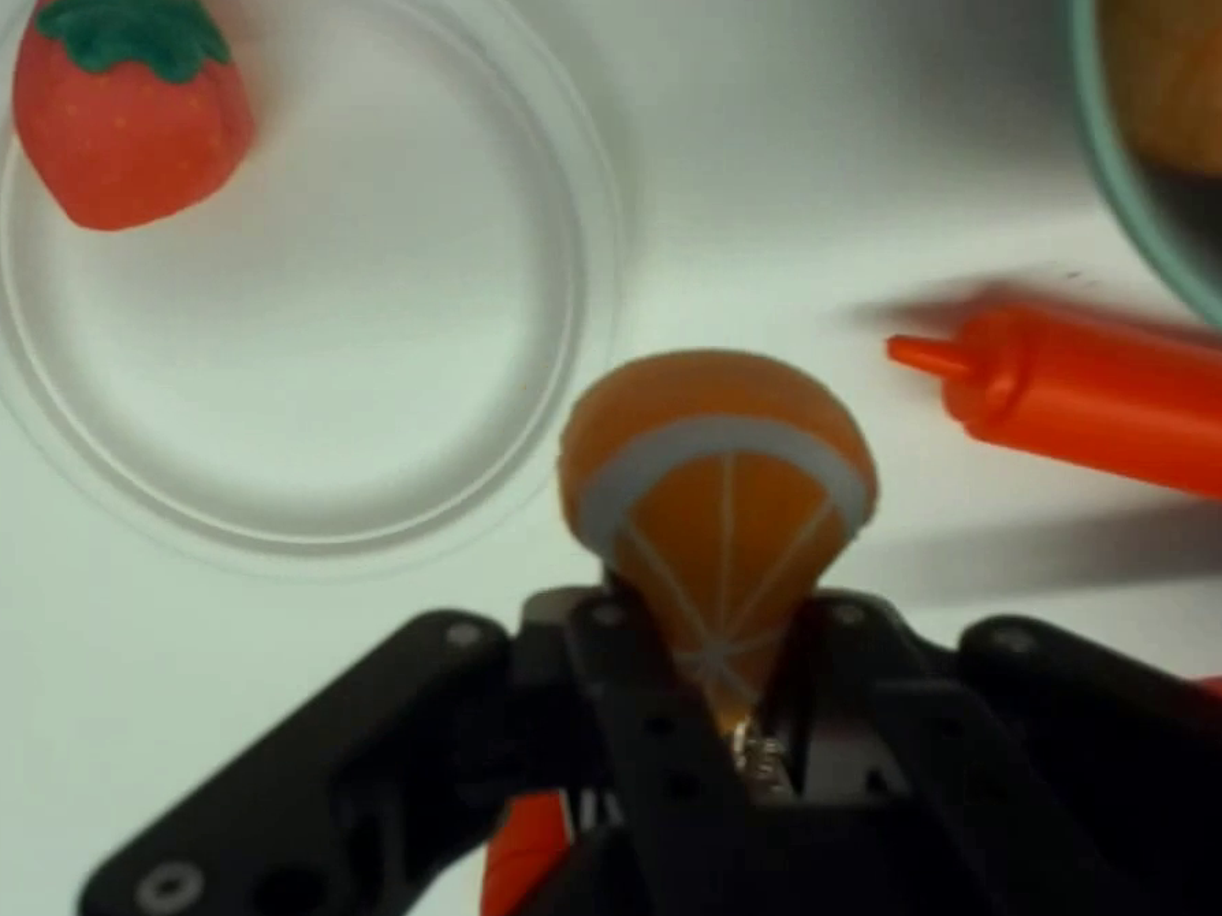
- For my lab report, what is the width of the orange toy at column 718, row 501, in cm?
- Around 4.1 cm across.
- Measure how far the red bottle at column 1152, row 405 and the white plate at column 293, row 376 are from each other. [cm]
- Around 21.8 cm, point to point.
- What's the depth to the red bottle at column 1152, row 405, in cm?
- Around 23.8 cm.
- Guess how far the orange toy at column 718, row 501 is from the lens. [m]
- Approximately 0.136 m.
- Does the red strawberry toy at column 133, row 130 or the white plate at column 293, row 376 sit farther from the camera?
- The white plate sits farther back.
